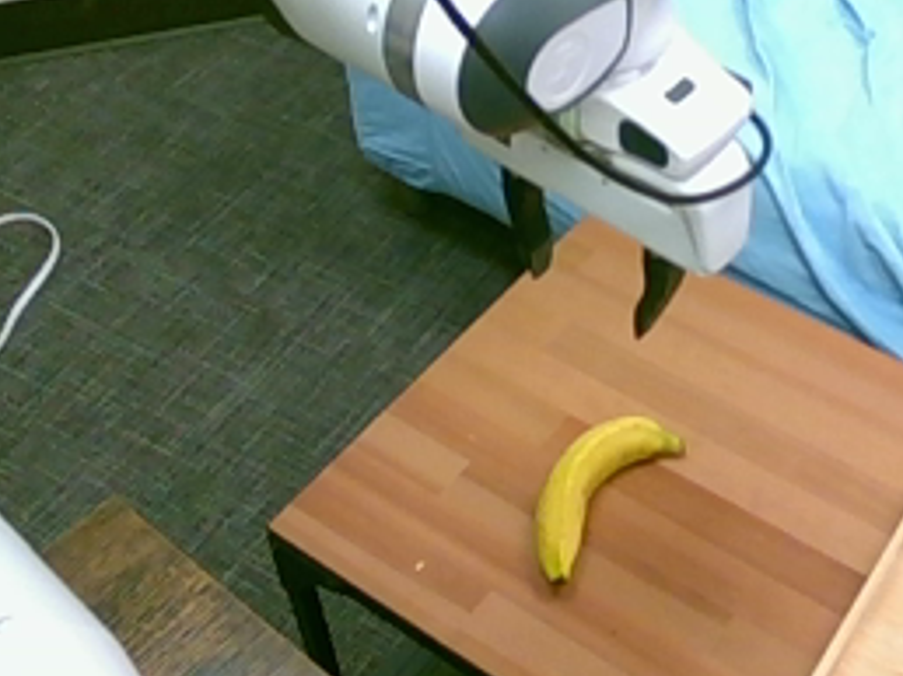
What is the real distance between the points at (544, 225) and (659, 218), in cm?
12.4
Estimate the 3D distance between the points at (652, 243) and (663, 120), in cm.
11.4
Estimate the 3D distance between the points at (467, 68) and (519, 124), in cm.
4.2
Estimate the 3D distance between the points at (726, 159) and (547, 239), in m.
0.188
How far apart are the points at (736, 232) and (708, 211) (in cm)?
3.7
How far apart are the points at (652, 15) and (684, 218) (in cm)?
12.1
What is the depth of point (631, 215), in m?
0.827
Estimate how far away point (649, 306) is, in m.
0.886
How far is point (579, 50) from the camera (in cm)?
66.2
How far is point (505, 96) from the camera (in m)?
0.651
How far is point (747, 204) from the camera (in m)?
0.798
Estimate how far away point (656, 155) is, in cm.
75.5
